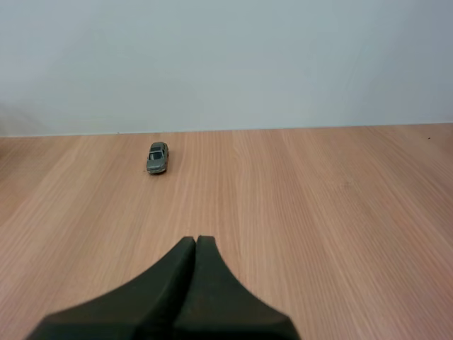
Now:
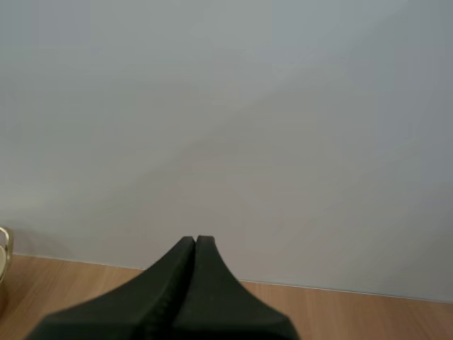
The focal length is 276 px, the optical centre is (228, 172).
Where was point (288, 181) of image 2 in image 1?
out of view
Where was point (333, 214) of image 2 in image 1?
[295, 25]
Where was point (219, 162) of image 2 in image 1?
out of view
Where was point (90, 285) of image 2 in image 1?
[67, 148]
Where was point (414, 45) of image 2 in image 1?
out of view
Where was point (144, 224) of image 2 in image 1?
[112, 70]
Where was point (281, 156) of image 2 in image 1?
out of view
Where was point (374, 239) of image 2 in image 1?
[336, 54]
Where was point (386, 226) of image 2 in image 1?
[346, 34]
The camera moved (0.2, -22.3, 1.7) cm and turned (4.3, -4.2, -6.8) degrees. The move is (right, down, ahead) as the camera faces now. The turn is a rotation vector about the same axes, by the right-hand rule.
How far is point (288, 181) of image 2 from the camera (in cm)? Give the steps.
Same point in image 1: out of view, so can't triangulate
Depth by eye ≈ 35.6 cm
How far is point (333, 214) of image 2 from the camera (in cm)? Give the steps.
Same point in image 1: (295, 25)
Lens distortion: small
Corrected for the turn = (295, 25) rotated by (-4.3, 4.2, 6.8) degrees = (330, 58)
Disparity in y = 58 - 214 = -156 px
Pixels from centre = 58 - 172 = -114 px
Depth = (focal length * move down - pixels from centre * move ahead) / disparity = (276 * (-22.3) - (-114) * 1.7) / (-156) = (-6154.8 - (-193.8)) / (-156) = -5961 / (-156) = 38.2 cm
